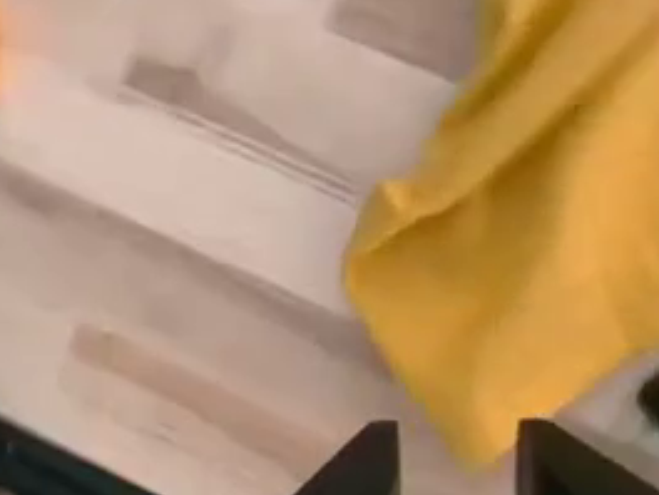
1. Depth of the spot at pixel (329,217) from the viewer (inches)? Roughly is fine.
Seen from the camera, the spot at pixel (329,217) lies at a depth of 11 inches.
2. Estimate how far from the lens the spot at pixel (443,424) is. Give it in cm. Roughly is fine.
The camera is separated from the spot at pixel (443,424) by 26 centimeters.
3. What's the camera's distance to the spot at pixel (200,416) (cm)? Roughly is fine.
In this image, the depth of the spot at pixel (200,416) is roughly 30 centimeters.
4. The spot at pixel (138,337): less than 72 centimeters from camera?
yes
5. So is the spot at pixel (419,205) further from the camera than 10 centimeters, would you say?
yes
